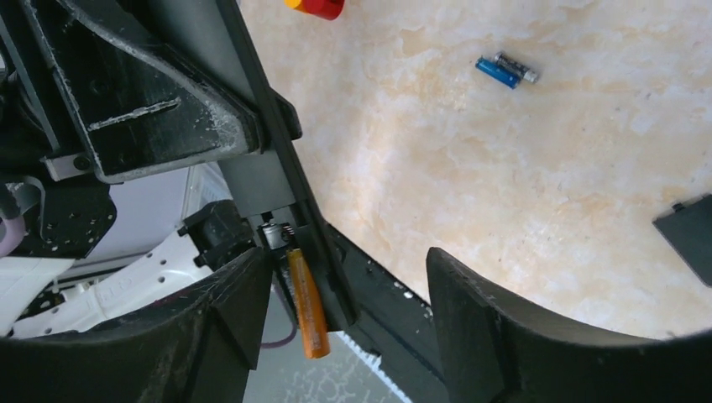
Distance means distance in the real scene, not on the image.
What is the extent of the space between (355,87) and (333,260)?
0.334 m

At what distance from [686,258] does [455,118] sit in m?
0.211

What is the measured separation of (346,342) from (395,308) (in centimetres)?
10.3

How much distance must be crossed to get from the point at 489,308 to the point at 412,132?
1.066 ft

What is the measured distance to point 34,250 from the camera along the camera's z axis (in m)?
0.248

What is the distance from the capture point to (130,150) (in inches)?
6.02

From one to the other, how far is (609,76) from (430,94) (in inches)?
6.04

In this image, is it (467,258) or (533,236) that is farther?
(467,258)

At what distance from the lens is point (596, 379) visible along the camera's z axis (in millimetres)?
48

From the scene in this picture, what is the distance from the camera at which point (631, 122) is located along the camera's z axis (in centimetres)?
27.1

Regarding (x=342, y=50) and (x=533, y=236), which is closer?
(x=533, y=236)

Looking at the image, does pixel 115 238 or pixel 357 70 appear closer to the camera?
pixel 357 70

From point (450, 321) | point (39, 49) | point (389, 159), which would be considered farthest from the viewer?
point (389, 159)

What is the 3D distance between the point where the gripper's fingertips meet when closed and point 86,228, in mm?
222

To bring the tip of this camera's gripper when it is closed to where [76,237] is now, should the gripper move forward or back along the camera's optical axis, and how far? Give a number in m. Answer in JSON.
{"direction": "forward", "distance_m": 0.112}

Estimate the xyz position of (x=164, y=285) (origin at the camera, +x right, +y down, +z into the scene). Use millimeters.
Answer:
(-206, 87, 388)

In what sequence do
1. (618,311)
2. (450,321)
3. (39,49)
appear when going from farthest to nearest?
(618,311) > (39,49) > (450,321)

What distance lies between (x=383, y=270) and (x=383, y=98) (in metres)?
0.202

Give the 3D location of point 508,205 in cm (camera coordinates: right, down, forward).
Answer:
(14.1, 0.1, 33.7)

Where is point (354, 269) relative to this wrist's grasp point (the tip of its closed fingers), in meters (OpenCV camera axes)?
(0.002, 0.063, 0.318)

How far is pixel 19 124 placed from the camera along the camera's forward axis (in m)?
0.208

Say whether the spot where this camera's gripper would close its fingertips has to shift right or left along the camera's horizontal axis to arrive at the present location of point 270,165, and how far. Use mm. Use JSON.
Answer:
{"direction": "left", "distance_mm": 27}

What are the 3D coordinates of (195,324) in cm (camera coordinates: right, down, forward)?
(-3.4, 2.6, 7.7)

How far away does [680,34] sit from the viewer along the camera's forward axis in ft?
0.814

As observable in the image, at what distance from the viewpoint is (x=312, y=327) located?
139 millimetres

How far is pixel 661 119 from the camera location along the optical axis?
0.852ft

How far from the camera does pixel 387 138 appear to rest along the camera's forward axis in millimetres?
412
